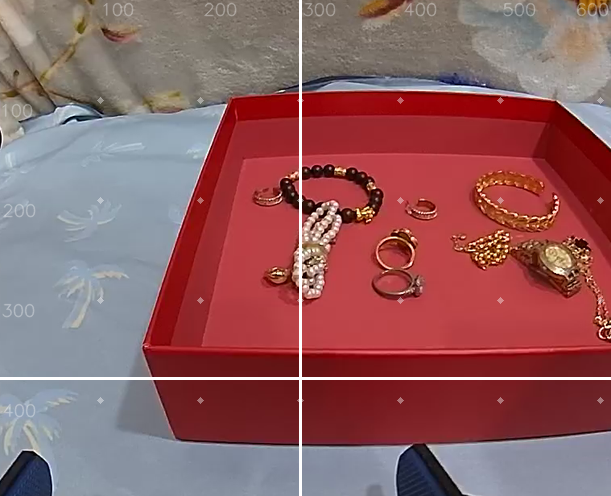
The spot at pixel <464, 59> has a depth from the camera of forty-four centimetres.
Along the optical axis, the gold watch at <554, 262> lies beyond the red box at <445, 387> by eight centimetres.
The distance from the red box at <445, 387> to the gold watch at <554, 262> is twelve centimetres.
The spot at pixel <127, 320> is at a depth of twenty-two centimetres.
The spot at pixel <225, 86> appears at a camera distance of forty-eight centimetres.
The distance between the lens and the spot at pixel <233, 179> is thirty-one centimetres.
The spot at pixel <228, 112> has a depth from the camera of thirty centimetres.
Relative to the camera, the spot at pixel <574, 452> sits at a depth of sixteen centimetres.
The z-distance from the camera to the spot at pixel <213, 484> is fifteen centimetres.
